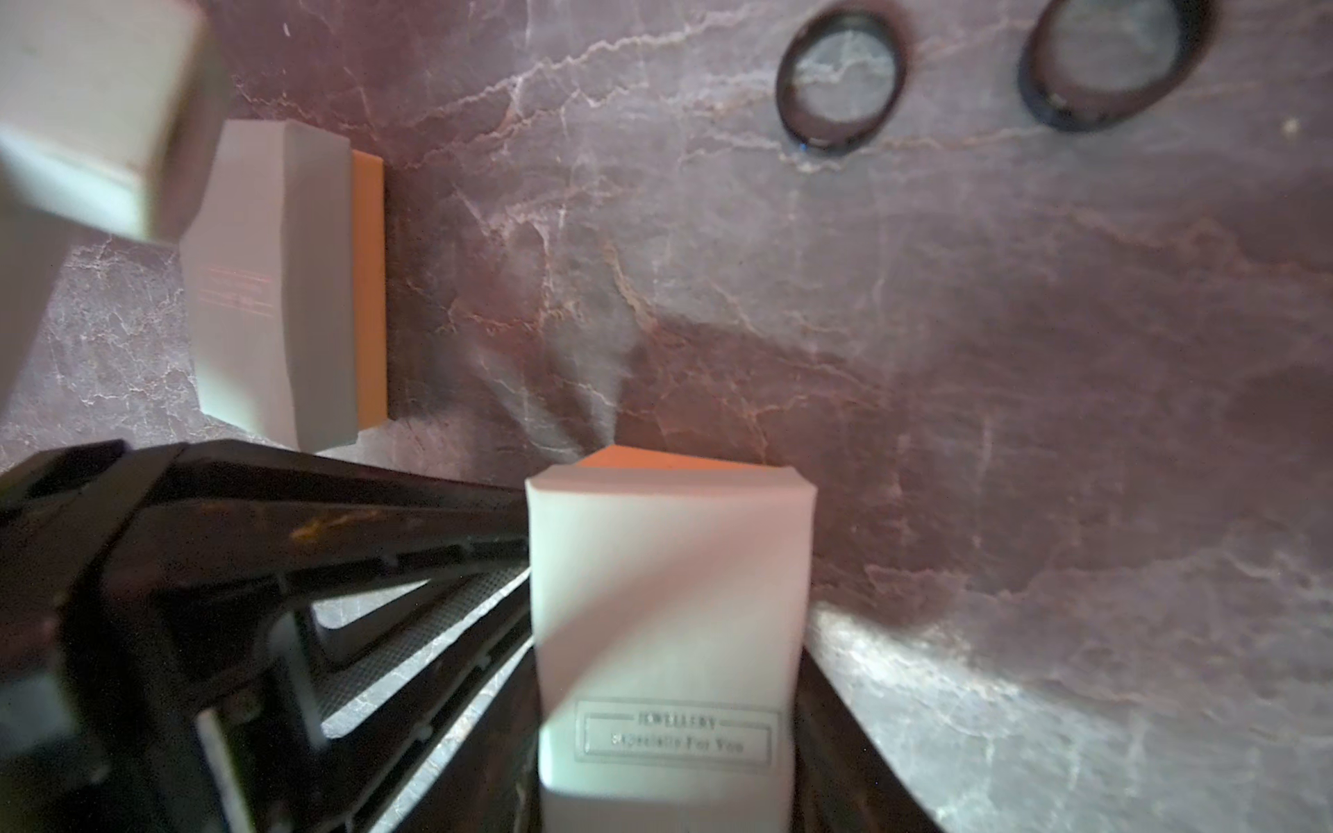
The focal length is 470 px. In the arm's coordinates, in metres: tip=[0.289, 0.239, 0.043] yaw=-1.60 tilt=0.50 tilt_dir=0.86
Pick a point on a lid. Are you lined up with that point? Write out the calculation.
Lid: at (671, 577)
Spot straight below the gripper: (660, 674)
Error right in the picture ≈ 0.006 m
Error up in the picture ≈ 0.026 m
Picture right, in the arm's axes = (cos(yaw), sin(yaw)) = (cos(-1.60), sin(-1.60)) = (-0.029, -1.000)
Picture up, in the arm's axes = (-sin(yaw), cos(yaw)) = (1.000, -0.029)
Move = error right × picture right + error up × picture up = 0.006 × (-0.029, -1.000) + 0.026 × (1.000, -0.029) = (0.026, -0.007) m
Target = tip + move = (0.289, 0.239) + (0.026, -0.007) = (0.315, 0.232) m
Length of the move = √(0.026² + (-0.007)²) = 0.027 m
Lined up (within 0.02 m)? 0.027 ≥ 0.02, so no
